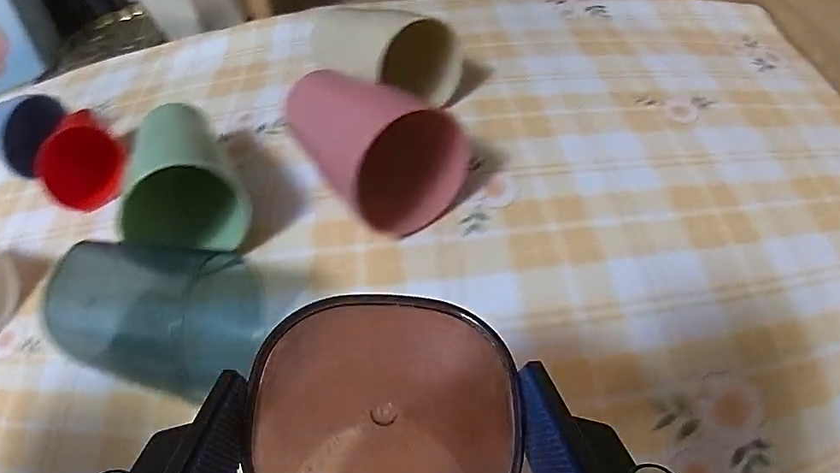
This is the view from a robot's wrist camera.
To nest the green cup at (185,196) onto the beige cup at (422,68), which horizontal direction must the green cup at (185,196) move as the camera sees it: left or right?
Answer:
right
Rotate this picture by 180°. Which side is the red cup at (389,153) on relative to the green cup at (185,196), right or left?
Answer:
left
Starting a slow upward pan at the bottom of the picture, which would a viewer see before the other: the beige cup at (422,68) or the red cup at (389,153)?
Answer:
the red cup
